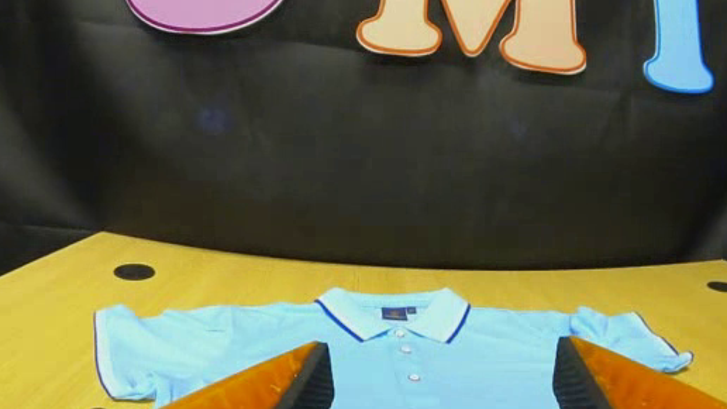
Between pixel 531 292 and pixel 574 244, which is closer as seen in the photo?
pixel 531 292

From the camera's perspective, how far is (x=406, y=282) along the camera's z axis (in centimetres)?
57.6

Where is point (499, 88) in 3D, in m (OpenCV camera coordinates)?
(0.178, -0.174, 0.558)

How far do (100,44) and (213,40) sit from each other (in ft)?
0.609

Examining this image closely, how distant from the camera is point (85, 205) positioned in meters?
0.611

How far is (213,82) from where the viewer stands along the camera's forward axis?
56.2cm

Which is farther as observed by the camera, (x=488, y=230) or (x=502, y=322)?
(x=488, y=230)

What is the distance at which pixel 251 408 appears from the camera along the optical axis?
0.109 metres

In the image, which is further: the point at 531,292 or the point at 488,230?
the point at 488,230

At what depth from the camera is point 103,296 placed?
424mm

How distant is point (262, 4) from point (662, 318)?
2.135 ft

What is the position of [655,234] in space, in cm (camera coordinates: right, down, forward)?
(46.1, 6.8, 61.2)

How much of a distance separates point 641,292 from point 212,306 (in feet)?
1.703

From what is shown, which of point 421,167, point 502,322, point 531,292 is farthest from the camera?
point 421,167

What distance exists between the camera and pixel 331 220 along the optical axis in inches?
24.22

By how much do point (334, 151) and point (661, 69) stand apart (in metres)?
0.502

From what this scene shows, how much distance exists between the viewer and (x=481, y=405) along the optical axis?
290 mm

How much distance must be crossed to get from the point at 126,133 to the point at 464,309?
523 mm

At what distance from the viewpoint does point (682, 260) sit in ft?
2.086

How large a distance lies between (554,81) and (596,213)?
9.16 inches

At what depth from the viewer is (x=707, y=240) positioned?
0.611 metres

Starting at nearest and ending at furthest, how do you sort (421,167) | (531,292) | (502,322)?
(502,322)
(531,292)
(421,167)

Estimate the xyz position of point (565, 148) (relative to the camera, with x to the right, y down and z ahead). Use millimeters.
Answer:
(279, -85, 575)
